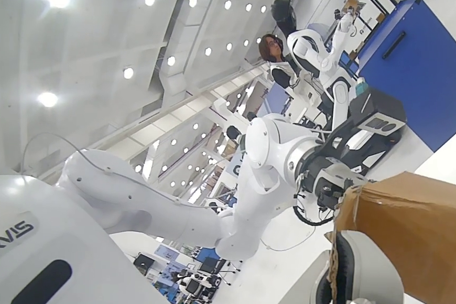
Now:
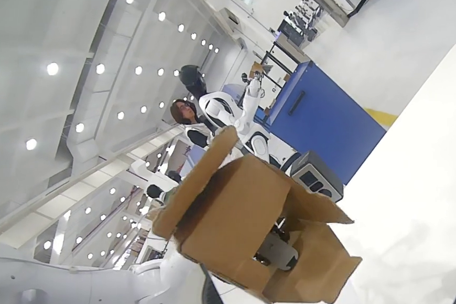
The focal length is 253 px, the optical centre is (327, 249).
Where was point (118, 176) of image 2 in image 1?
[201, 113]
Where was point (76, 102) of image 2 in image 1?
[169, 35]
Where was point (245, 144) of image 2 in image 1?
[326, 90]
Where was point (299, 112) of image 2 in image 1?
[395, 56]
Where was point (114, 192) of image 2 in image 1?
[196, 127]
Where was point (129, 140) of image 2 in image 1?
[214, 77]
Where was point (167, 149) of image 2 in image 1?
[247, 90]
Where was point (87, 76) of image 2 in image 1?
[181, 8]
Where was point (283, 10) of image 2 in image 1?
out of view
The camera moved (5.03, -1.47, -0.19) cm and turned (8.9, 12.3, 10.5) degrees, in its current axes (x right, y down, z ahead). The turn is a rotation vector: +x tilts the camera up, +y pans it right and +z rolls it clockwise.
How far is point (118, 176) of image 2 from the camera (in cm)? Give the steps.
Match in image 1: (201, 113)
Lens distortion: too large to triangulate
Estimated depth ≈ 509.5 cm
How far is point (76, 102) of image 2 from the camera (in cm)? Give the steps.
Match in image 1: (169, 35)
Lens distortion: too large to triangulate
Estimated depth ≈ 405.2 cm
